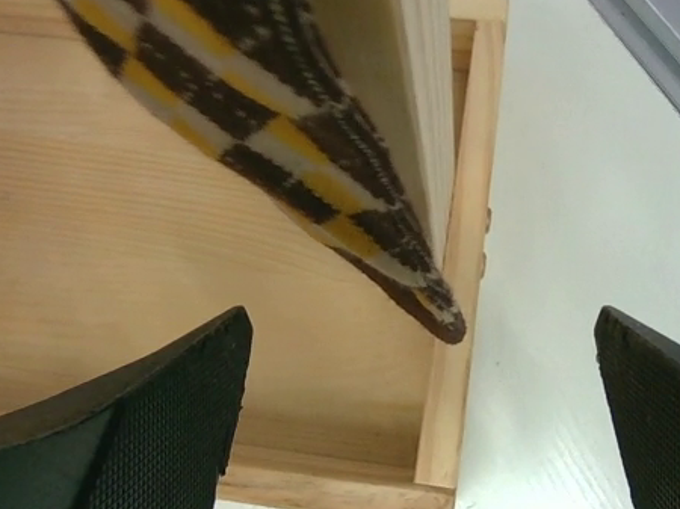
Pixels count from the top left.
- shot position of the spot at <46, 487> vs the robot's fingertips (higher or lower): lower
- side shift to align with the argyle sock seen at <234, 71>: 2.6 centimetres to the left
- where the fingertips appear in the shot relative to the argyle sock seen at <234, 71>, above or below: below
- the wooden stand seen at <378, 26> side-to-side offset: 0.5 centimetres to the left
